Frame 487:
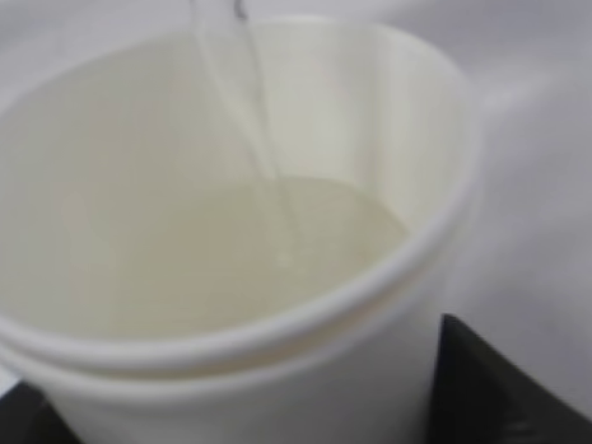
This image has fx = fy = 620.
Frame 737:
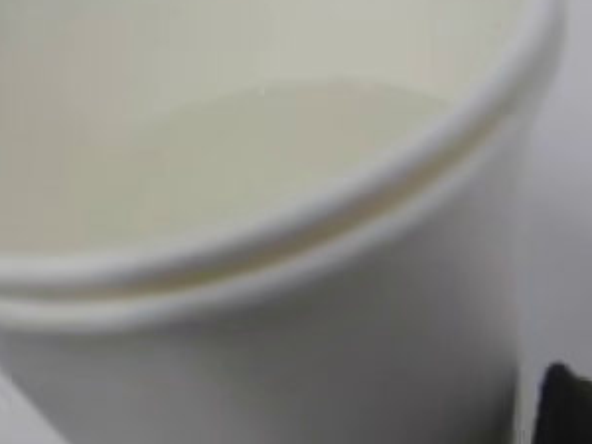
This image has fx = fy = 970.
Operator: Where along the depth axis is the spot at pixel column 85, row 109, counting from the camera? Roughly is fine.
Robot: ~13 cm
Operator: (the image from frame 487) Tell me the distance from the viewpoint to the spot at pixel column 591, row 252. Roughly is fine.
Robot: ~19 cm
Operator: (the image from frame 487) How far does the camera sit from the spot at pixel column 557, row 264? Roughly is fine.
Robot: ~19 cm
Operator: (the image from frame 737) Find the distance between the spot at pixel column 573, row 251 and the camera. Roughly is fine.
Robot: ~18 cm
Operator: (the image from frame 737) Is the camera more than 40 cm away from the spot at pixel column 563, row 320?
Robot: no
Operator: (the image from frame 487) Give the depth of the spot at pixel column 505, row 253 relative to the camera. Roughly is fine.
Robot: ~20 cm
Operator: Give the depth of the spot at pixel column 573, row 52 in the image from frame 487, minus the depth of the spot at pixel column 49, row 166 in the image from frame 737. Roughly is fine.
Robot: 12 cm
